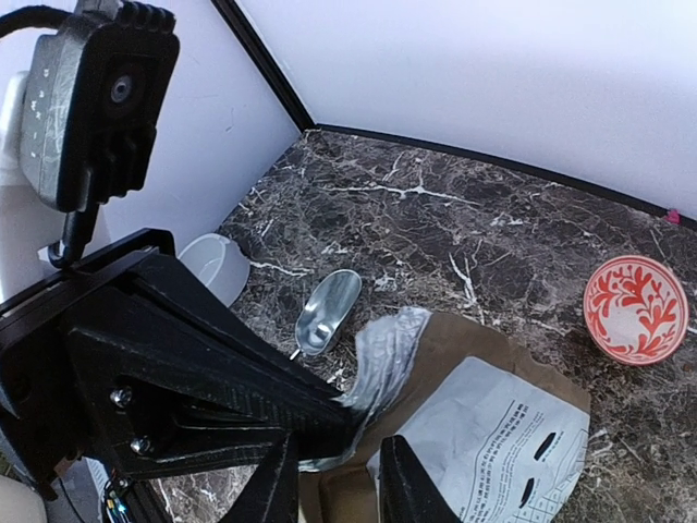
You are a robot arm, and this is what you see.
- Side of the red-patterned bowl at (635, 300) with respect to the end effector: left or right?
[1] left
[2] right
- 2
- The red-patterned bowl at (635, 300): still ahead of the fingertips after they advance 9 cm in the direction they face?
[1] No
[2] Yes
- 2
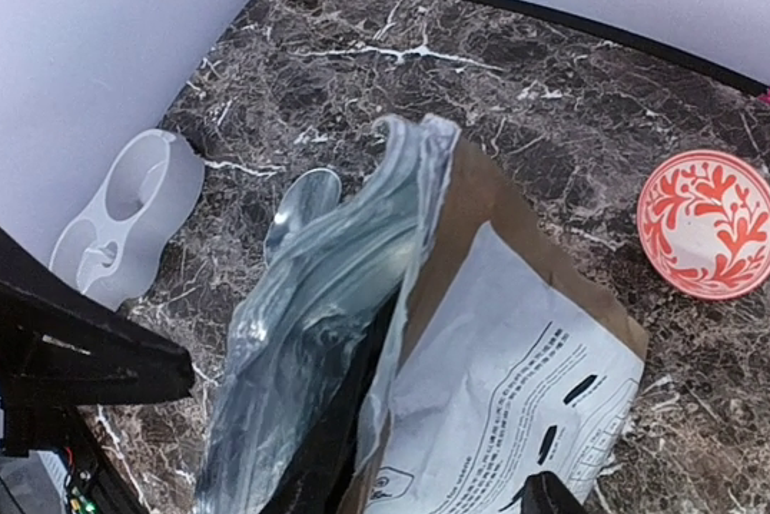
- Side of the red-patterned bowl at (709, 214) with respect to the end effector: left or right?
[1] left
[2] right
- 2
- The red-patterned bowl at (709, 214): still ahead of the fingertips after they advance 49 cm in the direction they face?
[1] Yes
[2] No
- 2
